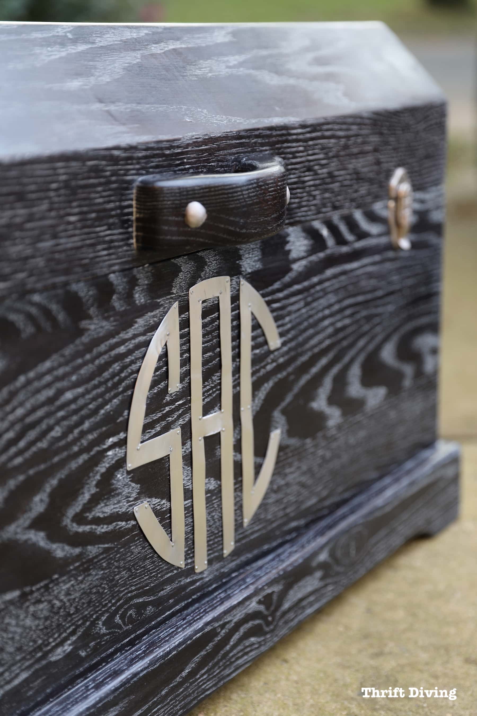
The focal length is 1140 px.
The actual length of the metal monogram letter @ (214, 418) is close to 9.2 inches.
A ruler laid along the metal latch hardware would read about 3.2 inches.
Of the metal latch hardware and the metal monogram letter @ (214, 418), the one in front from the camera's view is the metal monogram letter.
